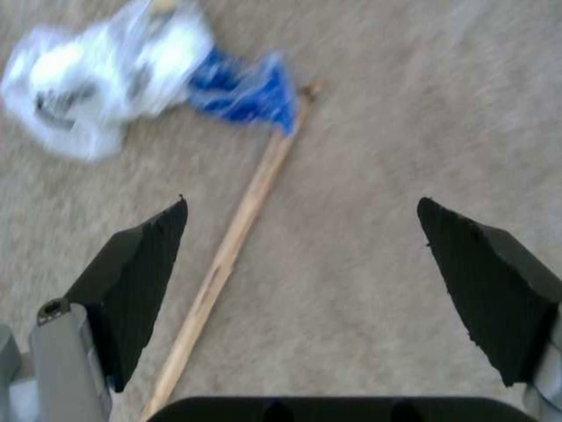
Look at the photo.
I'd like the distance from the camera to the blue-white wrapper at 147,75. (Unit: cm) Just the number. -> 20
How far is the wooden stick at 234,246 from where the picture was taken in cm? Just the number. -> 21
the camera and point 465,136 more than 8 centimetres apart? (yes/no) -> yes
